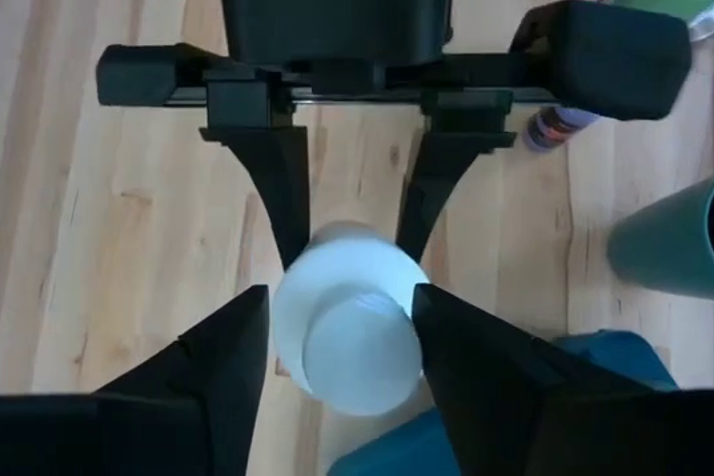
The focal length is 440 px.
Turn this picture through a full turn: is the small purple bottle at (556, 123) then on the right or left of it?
right
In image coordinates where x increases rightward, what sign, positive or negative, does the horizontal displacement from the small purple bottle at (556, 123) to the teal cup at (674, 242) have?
positive
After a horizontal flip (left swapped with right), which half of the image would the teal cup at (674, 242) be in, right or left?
left
